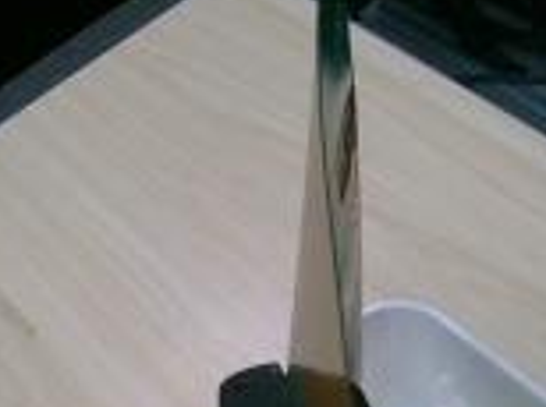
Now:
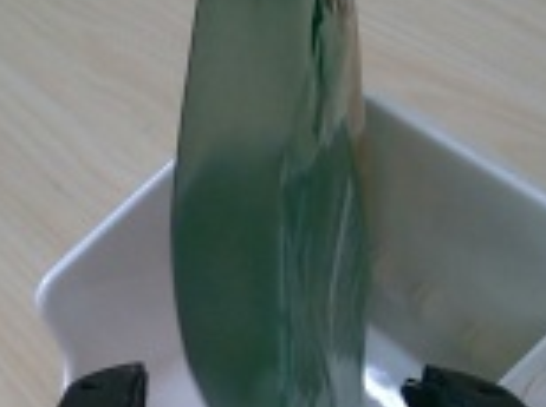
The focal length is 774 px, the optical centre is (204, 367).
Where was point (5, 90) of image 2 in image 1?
[118, 241]
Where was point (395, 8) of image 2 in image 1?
[455, 203]
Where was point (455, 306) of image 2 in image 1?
out of view
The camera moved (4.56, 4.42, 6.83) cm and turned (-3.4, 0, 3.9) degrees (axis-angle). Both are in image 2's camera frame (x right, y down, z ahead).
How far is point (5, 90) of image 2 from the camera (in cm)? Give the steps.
Same point in image 1: (118, 241)
Lens distortion: small
With the camera's turn undone = (118, 241) rotated by (3.4, 0, -3.9) degrees = (107, 200)
Shift in y = 200 - 90 = 110 px
Pixels from centre = 200 - 367 = -167 px
Depth = (focal length · move down - pixels from centre · move ahead) / shift = (774 · 4.42 - (-167) · 6.83) / 110 = (3421.08 - (-1140.61)) / 110 = 4561.69 / 110 = 41.5 cm
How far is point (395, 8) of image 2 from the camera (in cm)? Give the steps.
Same point in image 1: (455, 203)
Lens distortion: small
With the camera's turn undone = (455, 203) rotated by (3.4, 0, -3.9) degrees = (445, 137)
Shift in y = 137 - 8 = 129 px
Pixels from centre = 137 - 367 = -230 px
Depth = (focal length · move down - pixels from centre · move ahead) / shift = (774 · 4.42 - (-230) · 6.83) / 129 = (3421.08 - (-1570.9)) / 129 = 4991.98 / 129 = 38.7 cm
